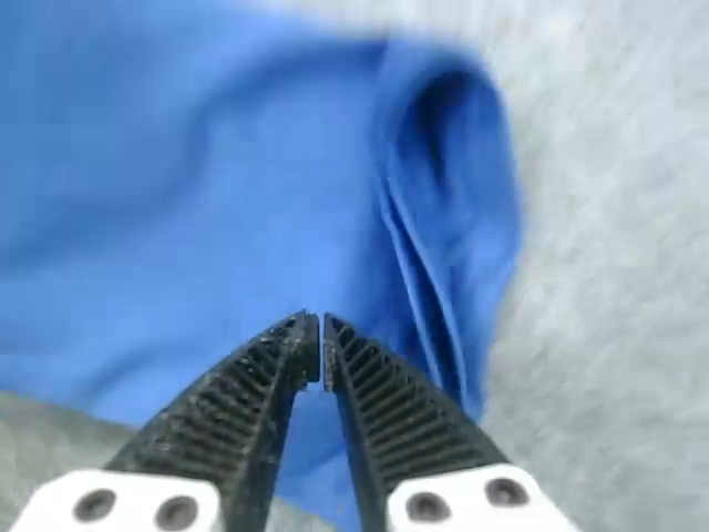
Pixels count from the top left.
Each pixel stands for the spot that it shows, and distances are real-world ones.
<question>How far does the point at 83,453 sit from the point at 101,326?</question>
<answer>about 4.4 cm</answer>
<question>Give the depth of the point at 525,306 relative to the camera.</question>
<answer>about 18.3 cm</answer>
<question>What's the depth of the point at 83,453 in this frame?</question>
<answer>about 17.0 cm</answer>
